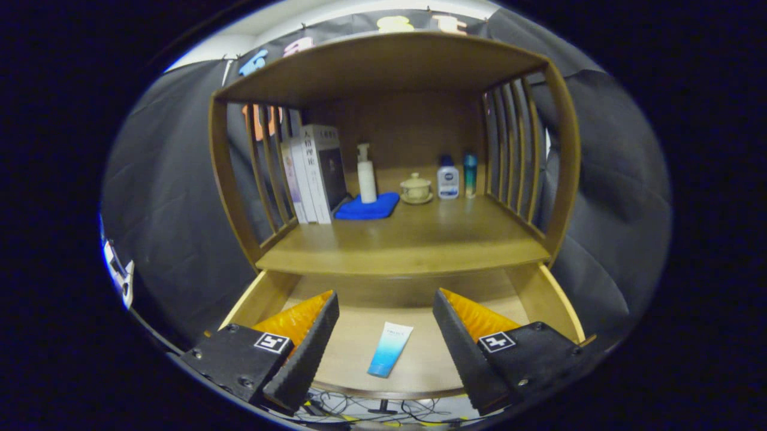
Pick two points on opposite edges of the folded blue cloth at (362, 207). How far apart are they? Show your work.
True span ≈ 14.8 cm
Opposite edges: (337, 210), (396, 204)
Apparent span = sqrt((396 - 337)^2 + (210 - 204)^2) = 59 px
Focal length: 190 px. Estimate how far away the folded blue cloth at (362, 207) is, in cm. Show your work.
Distance from the camera = focal length * true span / apparent span = 190 * 14.8 / 59 = 47.7 cm
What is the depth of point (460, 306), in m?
0.115
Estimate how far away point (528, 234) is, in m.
0.293
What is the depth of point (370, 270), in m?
0.272
